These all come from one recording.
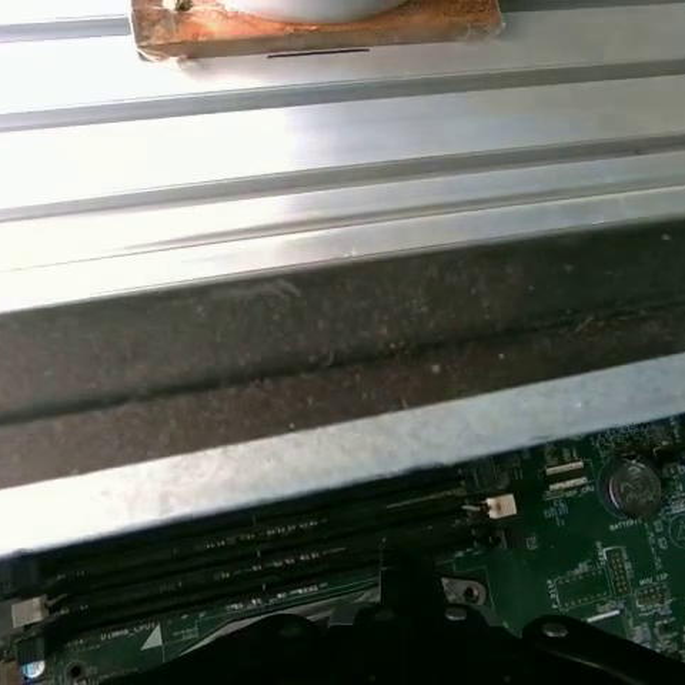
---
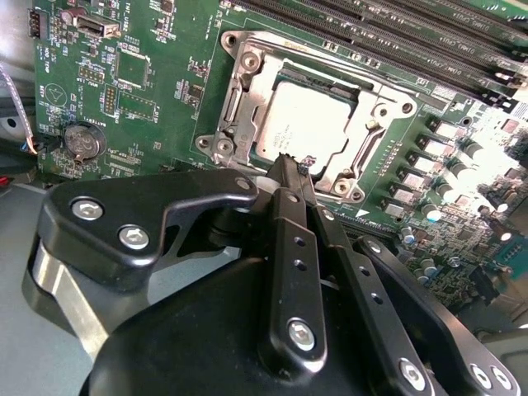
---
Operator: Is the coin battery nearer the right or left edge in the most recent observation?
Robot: left
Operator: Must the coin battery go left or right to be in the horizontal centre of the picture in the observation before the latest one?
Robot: left
